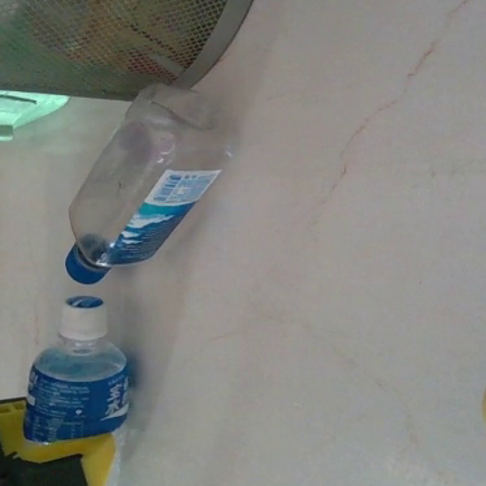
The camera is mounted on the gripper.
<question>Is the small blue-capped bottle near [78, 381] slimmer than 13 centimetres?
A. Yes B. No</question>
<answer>A</answer>
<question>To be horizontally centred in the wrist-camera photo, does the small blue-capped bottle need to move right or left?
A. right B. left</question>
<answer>A</answer>
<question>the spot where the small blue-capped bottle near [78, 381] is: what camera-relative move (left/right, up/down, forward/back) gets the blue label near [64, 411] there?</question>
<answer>0.8 centimetres right, 1.8 centimetres up and 0.3 centimetres forward</answer>
